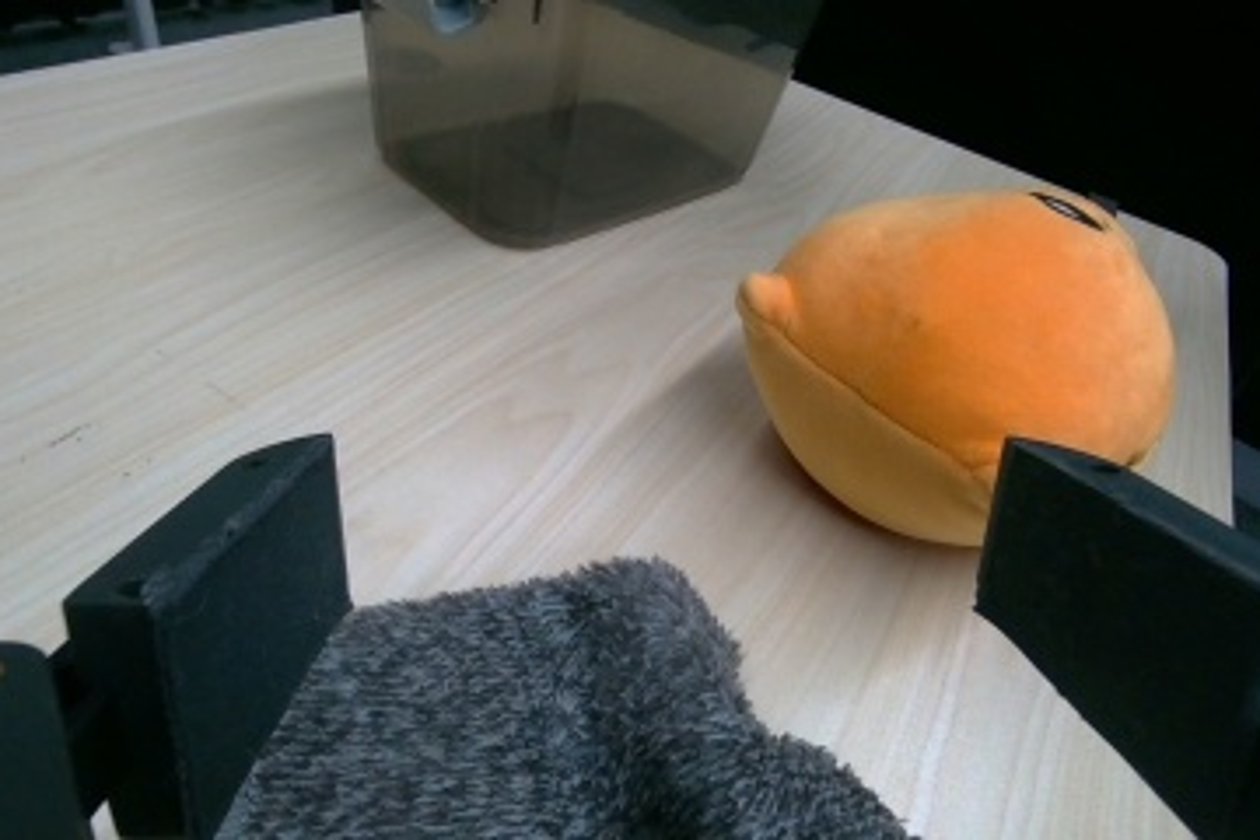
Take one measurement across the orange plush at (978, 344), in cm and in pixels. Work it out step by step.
Real size ≈ 12.3 cm
Endpoints: (785, 441), (1142, 263)
Size in the image = sqrt((1142 - 785)^2 + (441 - 263)^2) = 399 px
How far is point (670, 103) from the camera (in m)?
0.350
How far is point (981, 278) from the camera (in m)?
0.218
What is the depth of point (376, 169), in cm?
39.0
